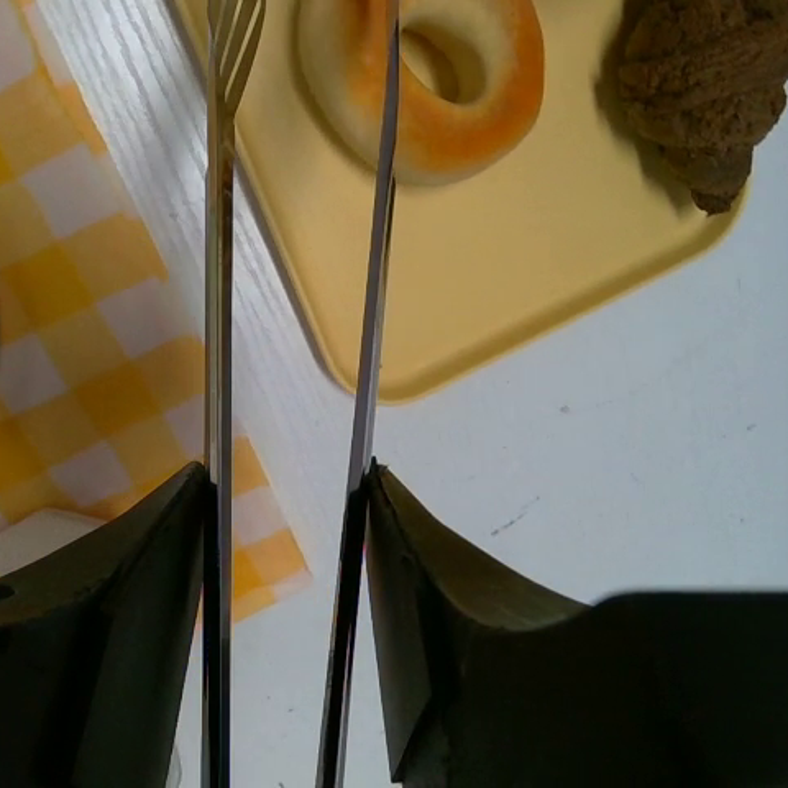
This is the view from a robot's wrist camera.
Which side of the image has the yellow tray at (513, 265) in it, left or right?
right
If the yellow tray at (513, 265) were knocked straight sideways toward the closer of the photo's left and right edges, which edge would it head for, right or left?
right
